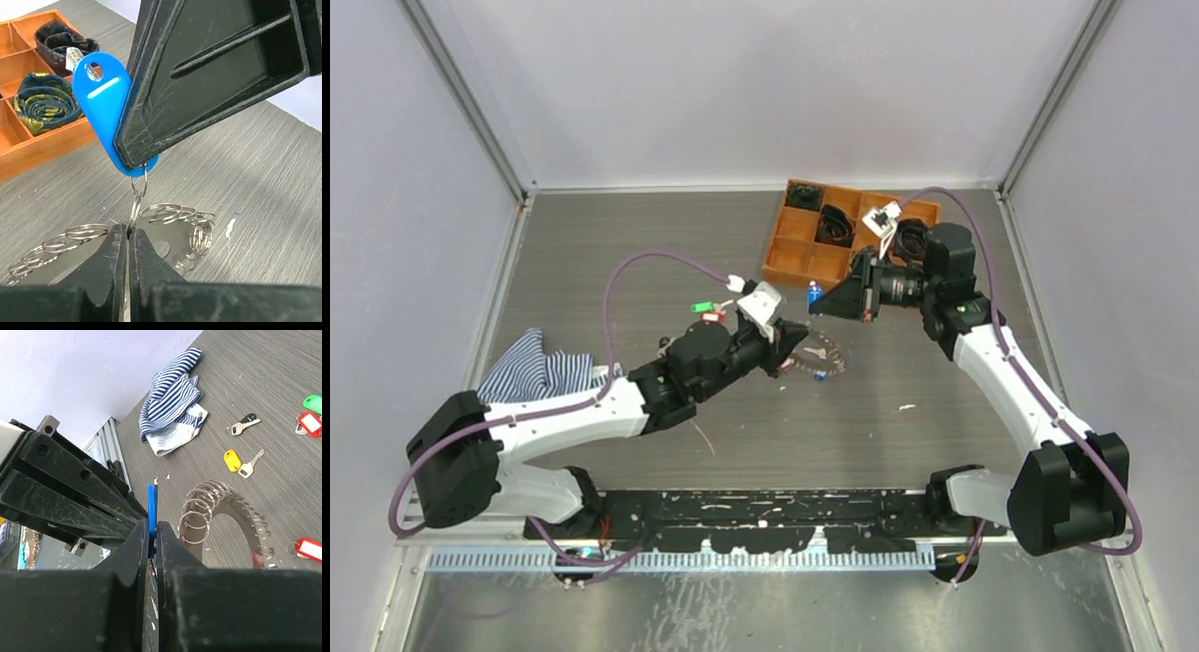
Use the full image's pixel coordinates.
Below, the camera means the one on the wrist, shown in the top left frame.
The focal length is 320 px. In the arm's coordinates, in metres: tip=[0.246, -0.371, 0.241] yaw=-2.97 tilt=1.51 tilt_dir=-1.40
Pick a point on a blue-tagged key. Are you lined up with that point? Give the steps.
Blue-tagged key: pixel (102, 88)
Going straight down, the gripper lands at: (125, 233)
Offset right in the picture ≈ -0.016 m
Offset up in the picture ≈ 0.022 m
Picture right, in the arm's axes = (cos(yaw), sin(yaw)) = (cos(-2.97), sin(-2.97)) = (-0.985, -0.171)
Picture up, in the arm's axes = (-sin(yaw), cos(yaw)) = (0.171, -0.985)
Move = offset right × picture right + offset up × picture up = -0.016 × (-0.985, -0.171) + 0.022 × (0.171, -0.985) = (0.020, -0.019) m
Target = tip + move = (0.246, -0.371) + (0.020, -0.019) = (0.266, -0.390) m
Length of the move = √(0.020² + (-0.019)²) = 0.028 m
Lined up (within 0.02 m)? 0.028 ≥ 0.02, so no
